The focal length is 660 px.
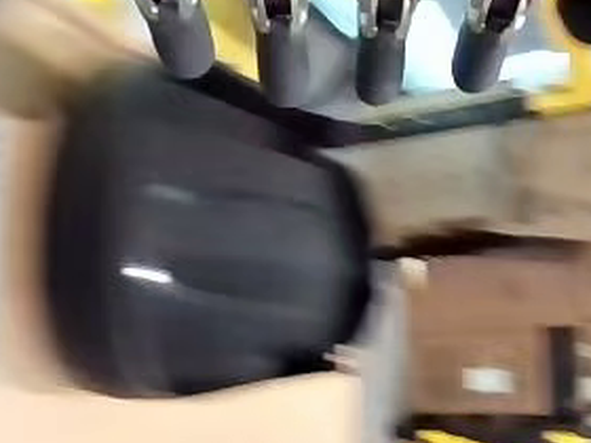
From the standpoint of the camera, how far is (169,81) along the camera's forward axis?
0.312 metres

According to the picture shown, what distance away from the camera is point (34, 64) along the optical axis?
0.278 m

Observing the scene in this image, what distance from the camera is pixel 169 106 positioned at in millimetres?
307

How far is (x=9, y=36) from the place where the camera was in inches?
11.02

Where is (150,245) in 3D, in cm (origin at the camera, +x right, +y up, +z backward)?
(-6.0, -1.1, -28.1)

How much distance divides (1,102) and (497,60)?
19.7 cm

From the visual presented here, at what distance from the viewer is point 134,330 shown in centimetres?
26.9

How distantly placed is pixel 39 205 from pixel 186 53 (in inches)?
5.37

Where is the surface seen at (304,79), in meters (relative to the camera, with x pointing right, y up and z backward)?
(0.003, 0.038, -0.181)

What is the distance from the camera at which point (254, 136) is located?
358 mm

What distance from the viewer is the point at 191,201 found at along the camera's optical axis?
0.306m

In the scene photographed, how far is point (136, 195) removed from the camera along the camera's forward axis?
0.911ft

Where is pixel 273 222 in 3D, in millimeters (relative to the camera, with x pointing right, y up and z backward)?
(-12, -1, -361)

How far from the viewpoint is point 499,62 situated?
0.560ft

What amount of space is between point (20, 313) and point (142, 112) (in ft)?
0.316
